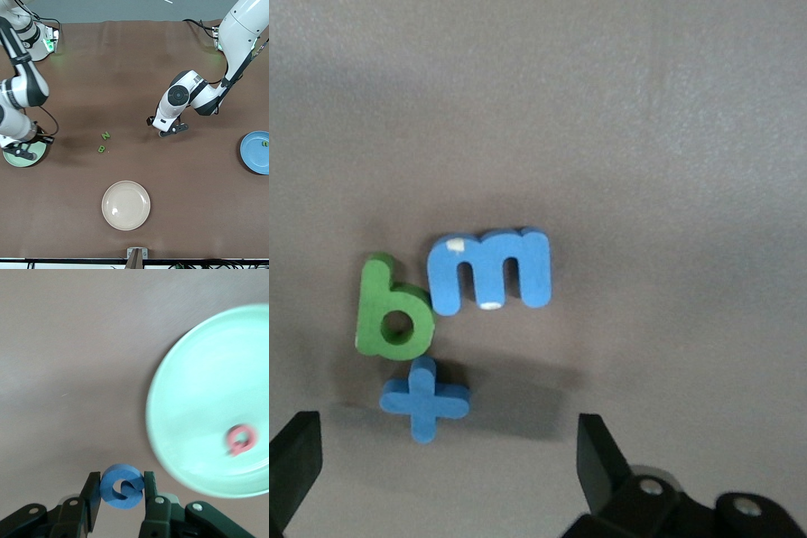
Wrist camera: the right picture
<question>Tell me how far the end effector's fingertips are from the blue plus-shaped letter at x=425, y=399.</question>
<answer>roughly 3.0 centimeters</answer>
